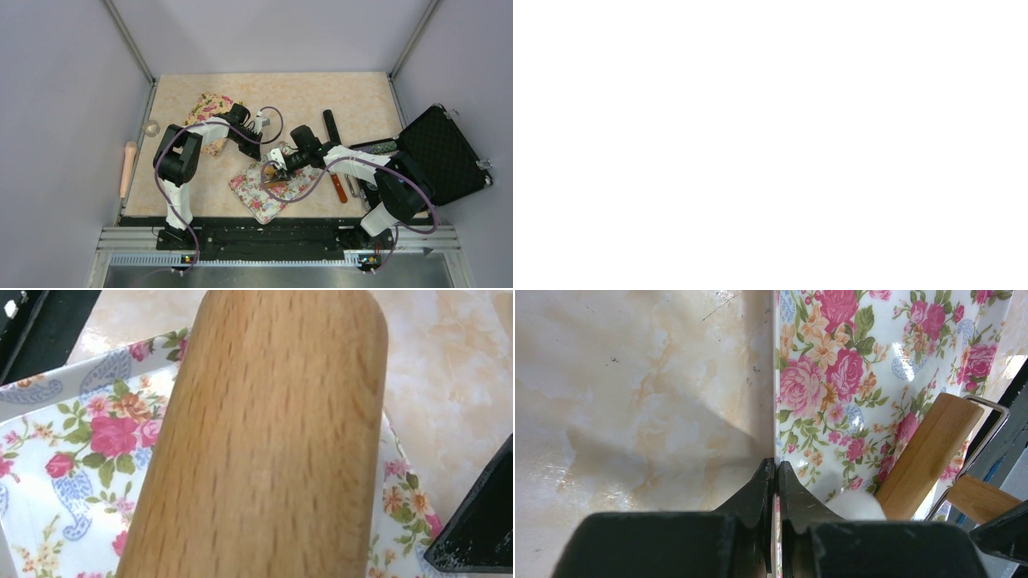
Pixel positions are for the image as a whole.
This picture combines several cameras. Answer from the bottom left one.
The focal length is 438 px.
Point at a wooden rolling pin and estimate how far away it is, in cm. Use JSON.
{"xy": [251, 472], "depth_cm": 7.2}
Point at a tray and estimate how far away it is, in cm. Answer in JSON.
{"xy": [49, 472], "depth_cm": 22.3}
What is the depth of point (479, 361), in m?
0.268
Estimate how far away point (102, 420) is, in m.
0.232
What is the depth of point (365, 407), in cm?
8.9
